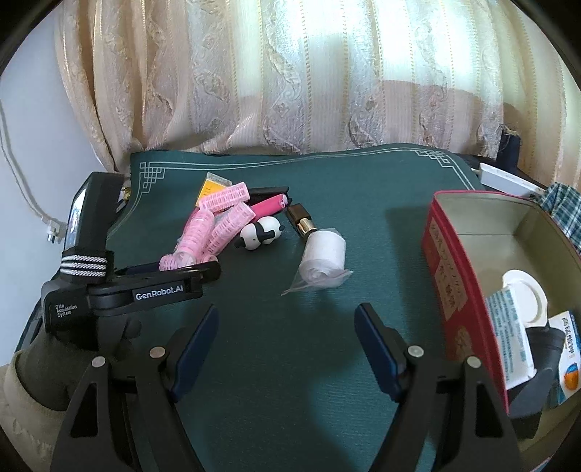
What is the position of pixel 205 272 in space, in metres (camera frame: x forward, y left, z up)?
(0.190, 0.077, -0.032)

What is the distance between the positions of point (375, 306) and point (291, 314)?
71 millimetres

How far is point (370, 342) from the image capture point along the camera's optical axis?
8.6 centimetres

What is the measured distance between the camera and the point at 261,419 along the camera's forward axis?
11.3cm

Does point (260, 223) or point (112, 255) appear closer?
point (112, 255)

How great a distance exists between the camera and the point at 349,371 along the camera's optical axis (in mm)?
132

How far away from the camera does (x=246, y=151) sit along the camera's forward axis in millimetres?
483

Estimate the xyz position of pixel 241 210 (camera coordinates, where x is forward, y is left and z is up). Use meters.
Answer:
(0.238, 0.053, 0.028)

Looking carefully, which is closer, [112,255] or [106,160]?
[112,255]

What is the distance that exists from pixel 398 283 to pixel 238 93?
0.453 m

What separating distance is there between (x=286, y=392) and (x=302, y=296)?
0.085 meters

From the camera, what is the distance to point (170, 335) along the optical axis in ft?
0.586

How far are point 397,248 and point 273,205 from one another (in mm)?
157

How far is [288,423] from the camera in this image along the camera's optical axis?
109mm

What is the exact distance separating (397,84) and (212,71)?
1.187 feet

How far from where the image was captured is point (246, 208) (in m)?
0.239

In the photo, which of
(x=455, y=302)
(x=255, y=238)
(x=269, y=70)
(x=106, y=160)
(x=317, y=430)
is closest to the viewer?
(x=317, y=430)

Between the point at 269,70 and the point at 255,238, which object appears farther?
the point at 269,70

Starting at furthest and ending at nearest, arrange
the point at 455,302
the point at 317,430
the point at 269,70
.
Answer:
the point at 269,70 → the point at 455,302 → the point at 317,430

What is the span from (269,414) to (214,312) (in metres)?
0.086

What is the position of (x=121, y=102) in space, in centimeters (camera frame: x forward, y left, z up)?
(29.9, 34.6, 28.4)

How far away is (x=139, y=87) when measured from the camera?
344 mm

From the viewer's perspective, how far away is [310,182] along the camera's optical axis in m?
0.359
